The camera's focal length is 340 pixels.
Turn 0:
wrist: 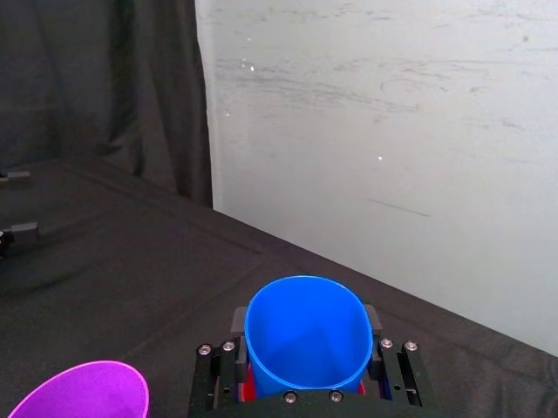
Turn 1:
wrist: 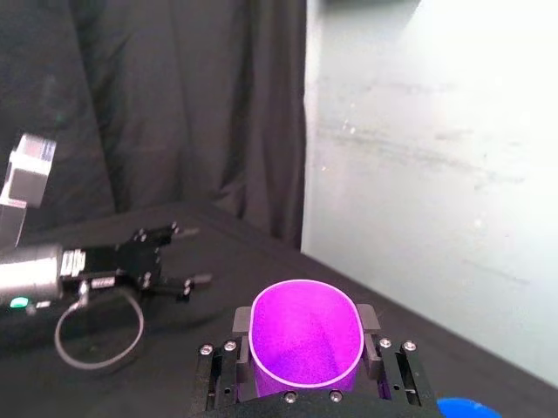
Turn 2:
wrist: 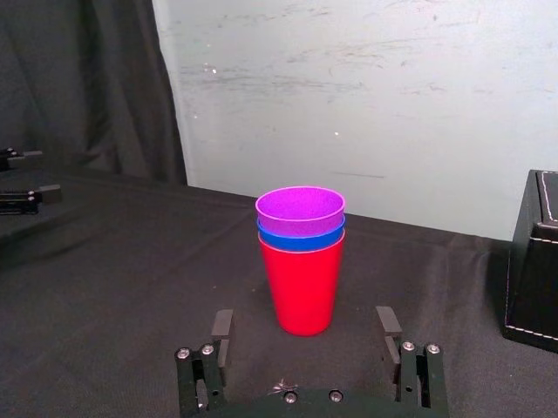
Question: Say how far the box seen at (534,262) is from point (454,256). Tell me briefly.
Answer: Approximately 5.4 inches.

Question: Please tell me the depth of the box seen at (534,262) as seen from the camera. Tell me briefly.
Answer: Depth: 8.7 inches.

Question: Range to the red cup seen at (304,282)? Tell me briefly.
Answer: Roughly 9.4 inches from the viewpoint.

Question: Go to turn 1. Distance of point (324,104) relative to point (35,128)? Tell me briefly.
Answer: Around 24.7 inches.

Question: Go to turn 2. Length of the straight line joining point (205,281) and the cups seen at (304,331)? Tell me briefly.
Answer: Best guess: 4.9 inches.

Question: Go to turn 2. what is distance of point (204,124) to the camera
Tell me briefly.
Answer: 35.7 inches from the camera.

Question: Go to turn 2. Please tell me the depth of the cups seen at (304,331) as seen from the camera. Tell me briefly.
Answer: It's roughly 10.4 inches from the lens.

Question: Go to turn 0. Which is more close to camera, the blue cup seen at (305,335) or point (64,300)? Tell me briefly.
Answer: Pretty sure it's the blue cup seen at (305,335).

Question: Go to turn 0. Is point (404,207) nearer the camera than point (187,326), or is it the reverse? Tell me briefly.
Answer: It looks like point (187,326) is nearer.

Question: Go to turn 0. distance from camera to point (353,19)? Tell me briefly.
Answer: Its depth is about 22.9 inches.

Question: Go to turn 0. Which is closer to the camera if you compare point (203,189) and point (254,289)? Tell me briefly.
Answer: Should be point (254,289).

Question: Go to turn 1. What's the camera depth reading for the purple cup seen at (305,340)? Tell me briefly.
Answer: I'd say 7.6 inches.

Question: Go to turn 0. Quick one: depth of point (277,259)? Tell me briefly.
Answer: 16.5 inches.

